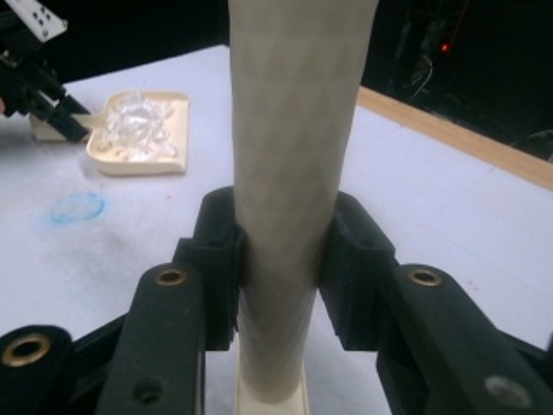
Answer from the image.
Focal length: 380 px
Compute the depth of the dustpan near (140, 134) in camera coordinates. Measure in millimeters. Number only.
404
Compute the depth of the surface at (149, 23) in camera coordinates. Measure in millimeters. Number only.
1179
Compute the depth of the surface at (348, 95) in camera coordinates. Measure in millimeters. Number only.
70
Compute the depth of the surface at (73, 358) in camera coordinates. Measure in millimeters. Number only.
57
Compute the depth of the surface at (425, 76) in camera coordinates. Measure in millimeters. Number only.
1862
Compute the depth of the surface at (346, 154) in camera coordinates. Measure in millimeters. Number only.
439
